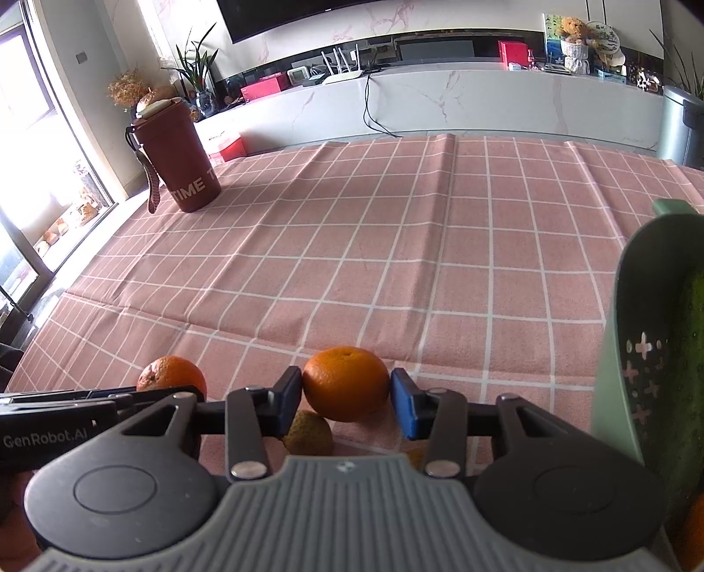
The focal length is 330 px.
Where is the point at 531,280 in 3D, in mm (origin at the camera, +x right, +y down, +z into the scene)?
(124, -11, 199)

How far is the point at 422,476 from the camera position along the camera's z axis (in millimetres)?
53

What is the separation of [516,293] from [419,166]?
0.20m

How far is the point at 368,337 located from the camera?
0.20 meters

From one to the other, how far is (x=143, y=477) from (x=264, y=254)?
0.26 metres

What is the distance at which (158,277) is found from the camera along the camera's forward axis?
32.2 cm

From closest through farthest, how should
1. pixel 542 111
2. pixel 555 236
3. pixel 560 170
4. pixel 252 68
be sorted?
pixel 555 236
pixel 560 170
pixel 542 111
pixel 252 68

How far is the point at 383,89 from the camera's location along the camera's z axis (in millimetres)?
1301

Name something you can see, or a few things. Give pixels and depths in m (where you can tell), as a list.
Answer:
- smaller yellowish fruit [308,434]: 0.139 m
- green basket [634,352]
- marble cabinet [440,101]: 1.265 m
- dark green fruit [691,352]

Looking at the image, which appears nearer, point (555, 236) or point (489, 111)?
point (555, 236)

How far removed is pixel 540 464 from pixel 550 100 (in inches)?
63.03

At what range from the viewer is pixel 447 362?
17.6 centimetres

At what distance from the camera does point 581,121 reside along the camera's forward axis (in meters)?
1.06

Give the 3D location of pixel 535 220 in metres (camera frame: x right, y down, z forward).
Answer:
(0.157, -0.064, 0.239)

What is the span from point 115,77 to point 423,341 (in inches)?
112.14

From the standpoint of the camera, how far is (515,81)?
1.06 metres

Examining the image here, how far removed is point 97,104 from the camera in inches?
61.99

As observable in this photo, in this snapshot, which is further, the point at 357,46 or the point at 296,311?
the point at 357,46
